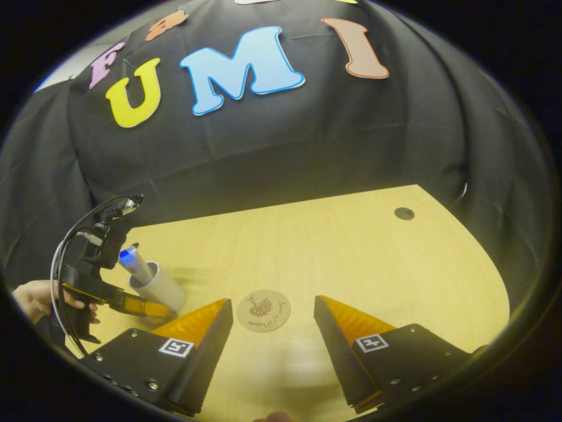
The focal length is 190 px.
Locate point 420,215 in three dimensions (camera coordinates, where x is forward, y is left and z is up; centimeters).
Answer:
(37.2, -34.4, -1.1)

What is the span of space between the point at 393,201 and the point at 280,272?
1.216ft

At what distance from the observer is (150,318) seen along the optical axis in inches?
9.62

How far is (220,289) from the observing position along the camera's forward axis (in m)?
0.309

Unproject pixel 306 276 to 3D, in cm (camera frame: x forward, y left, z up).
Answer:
(30.8, -4.6, -13.0)

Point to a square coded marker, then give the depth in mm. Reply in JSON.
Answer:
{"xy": [176, 347], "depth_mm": 59}

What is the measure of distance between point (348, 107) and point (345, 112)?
0.019 meters

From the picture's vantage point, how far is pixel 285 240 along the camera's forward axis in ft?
1.347

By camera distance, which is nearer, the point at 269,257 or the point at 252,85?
the point at 269,257

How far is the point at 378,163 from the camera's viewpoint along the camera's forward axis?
515 mm

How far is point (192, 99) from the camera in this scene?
18.25 inches

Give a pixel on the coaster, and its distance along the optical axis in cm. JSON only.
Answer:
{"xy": [264, 311], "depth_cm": 25.1}

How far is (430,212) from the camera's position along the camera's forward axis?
14.59 inches

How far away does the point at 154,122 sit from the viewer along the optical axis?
501 mm

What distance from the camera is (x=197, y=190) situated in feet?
2.100

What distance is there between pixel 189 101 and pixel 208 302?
649 millimetres

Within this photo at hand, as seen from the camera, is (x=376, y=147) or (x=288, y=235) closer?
(x=288, y=235)

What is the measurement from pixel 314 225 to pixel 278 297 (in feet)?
0.729

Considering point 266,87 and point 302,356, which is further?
point 266,87
